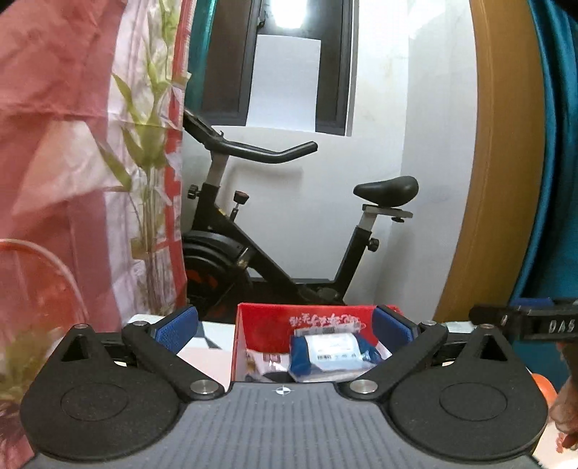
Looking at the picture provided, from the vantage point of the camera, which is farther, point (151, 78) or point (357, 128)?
point (357, 128)

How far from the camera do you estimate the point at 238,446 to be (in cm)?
4.1

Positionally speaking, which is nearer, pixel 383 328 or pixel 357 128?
pixel 383 328

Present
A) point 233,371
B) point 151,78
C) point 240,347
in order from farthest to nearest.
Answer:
point 151,78 > point 240,347 > point 233,371

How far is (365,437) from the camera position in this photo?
4.2 centimetres

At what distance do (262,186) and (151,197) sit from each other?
2.107ft

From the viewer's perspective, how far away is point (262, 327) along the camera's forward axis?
0.476m

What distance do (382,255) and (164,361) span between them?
136.0 cm

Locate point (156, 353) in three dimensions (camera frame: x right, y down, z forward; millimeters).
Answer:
(-40, 35, 73)

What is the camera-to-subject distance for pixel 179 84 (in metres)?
0.638

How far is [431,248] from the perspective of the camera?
898 mm

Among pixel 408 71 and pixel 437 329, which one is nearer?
pixel 437 329

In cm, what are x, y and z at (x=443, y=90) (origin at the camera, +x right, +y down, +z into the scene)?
(60.2, -58.0, 76.5)

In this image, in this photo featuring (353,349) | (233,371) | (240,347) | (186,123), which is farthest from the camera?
(186,123)

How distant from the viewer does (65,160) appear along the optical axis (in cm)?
28.8

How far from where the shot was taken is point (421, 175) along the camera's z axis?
0.990 meters

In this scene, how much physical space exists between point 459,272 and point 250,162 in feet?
3.106

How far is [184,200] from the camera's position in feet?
3.365

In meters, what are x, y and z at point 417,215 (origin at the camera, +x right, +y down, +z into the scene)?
(0.557, -0.117, 1.023)

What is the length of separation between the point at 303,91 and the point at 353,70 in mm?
272

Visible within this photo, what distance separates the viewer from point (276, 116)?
122.1cm

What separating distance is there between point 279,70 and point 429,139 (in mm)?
792

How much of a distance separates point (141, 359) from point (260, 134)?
1.191 meters
